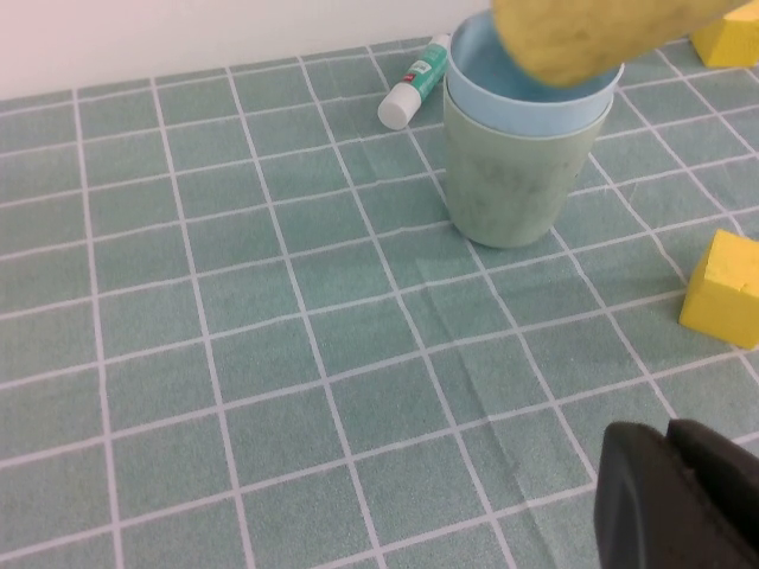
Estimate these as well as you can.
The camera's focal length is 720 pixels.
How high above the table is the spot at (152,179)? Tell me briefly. Measured up from the table, the spot at (152,179) is at 0 mm.
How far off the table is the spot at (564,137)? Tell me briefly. Measured up from the table, the spot at (564,137) is at 85 mm.
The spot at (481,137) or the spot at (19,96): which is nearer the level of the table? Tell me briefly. The one that's lower is the spot at (19,96).
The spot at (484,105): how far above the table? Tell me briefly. The spot at (484,105) is 97 mm above the table.
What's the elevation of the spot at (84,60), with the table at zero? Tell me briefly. Relative to the table, the height of the spot at (84,60) is 19 mm.
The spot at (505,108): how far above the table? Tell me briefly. Relative to the table, the height of the spot at (505,108) is 99 mm.
